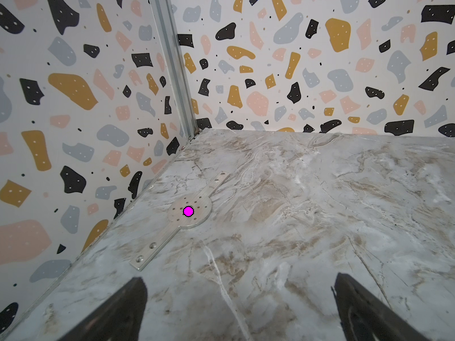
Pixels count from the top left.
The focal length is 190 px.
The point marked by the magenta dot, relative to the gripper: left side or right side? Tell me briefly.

Going by the photo, left.

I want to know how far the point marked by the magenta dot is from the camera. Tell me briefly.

Around 11.4 in.

